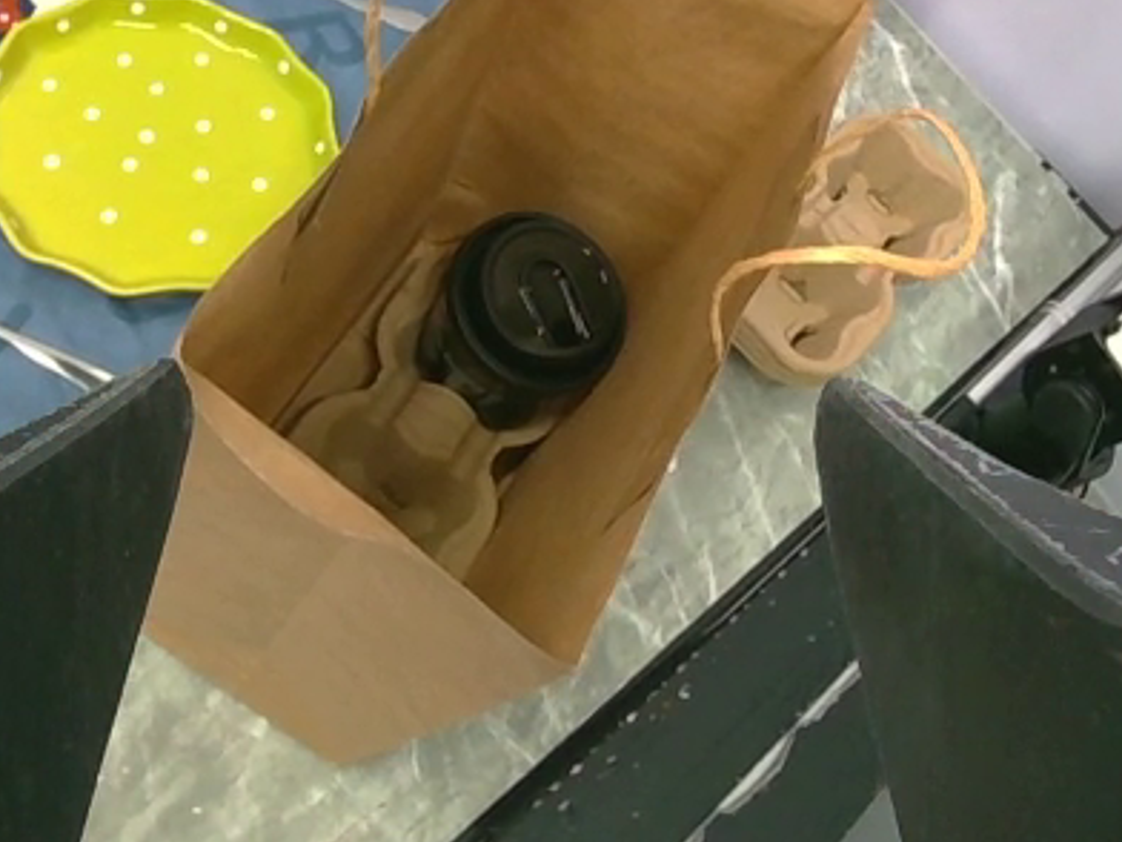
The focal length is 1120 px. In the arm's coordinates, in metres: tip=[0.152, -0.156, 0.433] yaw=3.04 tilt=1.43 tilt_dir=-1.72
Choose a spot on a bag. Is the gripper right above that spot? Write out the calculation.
Bag: at (633, 70)
Going straight down, the gripper lands at: (224, 770)
Gap right in the picture ≈ 0.109 m
Gap up in the picture ≈ 0.251 m
Picture right, in the arm's axes = (cos(yaw), sin(yaw)) = (cos(3.04), sin(3.04)) = (-0.995, 0.101)
Picture up, in the arm's axes = (-sin(yaw), cos(yaw)) = (-0.101, -0.995)
Move = gap right × picture right + gap up × picture up = 0.109 × (-0.995, 0.101) + 0.251 × (-0.101, -0.995) = (-0.134, -0.239) m
Target = tip + move = (0.152, -0.156) + (-0.134, -0.239) = (0.018, -0.395) m
Length of the move = √((-0.134)² + (-0.239)²) = 0.274 m
Lined up (within 0.02 m)? 0.274 ≥ 0.02, so no
